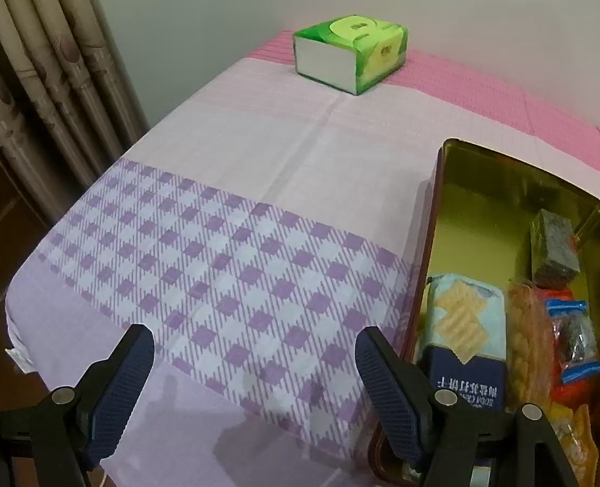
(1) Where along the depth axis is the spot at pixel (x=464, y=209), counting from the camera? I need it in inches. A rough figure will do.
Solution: 10 in.
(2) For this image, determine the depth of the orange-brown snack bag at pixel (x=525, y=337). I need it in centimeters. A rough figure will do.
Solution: 15 cm.
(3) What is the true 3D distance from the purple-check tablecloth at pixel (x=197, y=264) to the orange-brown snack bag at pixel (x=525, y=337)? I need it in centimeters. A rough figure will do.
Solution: 22 cm.
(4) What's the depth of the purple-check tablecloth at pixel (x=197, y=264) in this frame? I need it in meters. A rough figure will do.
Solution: 0.22 m.
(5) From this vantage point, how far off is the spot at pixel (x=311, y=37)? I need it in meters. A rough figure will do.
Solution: 0.33 m.
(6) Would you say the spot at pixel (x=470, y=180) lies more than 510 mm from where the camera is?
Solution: No.
